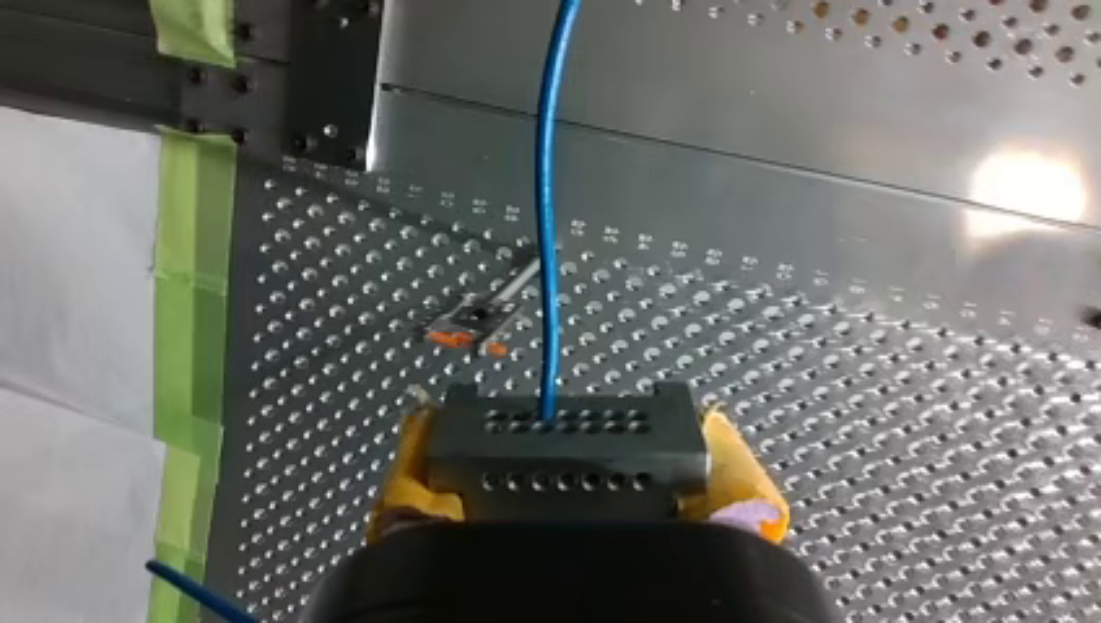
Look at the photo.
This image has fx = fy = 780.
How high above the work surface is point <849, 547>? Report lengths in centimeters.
0.0 cm.
